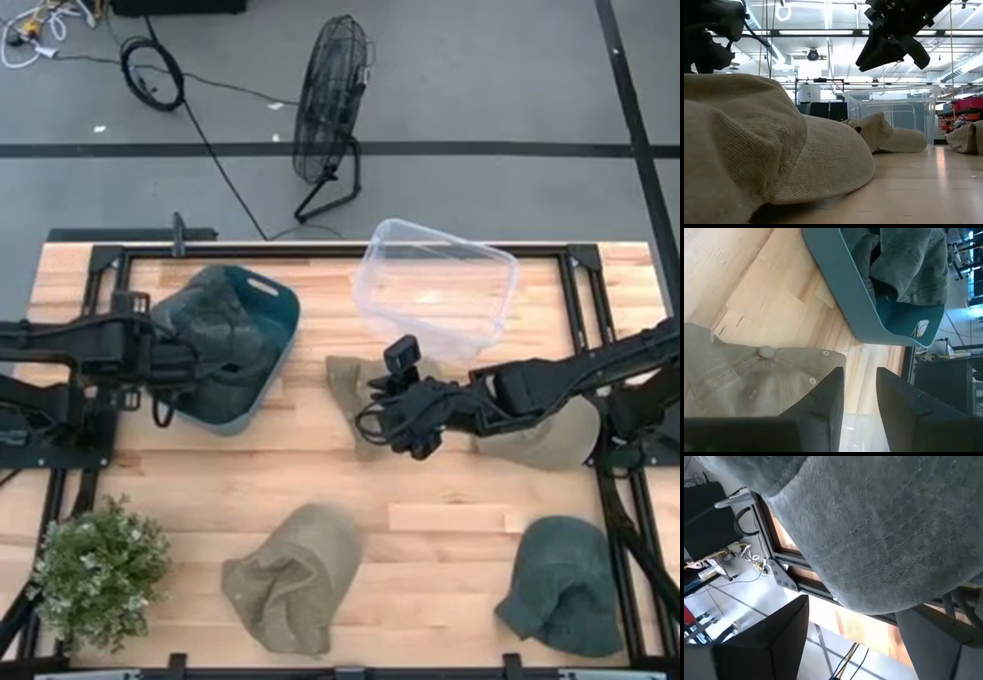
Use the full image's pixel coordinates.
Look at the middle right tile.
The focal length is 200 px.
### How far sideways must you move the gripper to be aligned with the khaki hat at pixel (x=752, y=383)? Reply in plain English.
Laterally, the khaki hat at pixel (x=752, y=383) lies away from the gripper tips by 0.090 meters left.

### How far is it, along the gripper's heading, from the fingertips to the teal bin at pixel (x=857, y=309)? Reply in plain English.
Along the tool axis, the teal bin at pixel (x=857, y=309) sits beyond the tool tip by 0.214 meters.

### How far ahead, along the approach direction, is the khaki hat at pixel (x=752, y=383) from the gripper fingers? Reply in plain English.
Projected onto the approach axis, the distance from the fingertips to the khaki hat at pixel (x=752, y=383) comes to 0.057 meters.

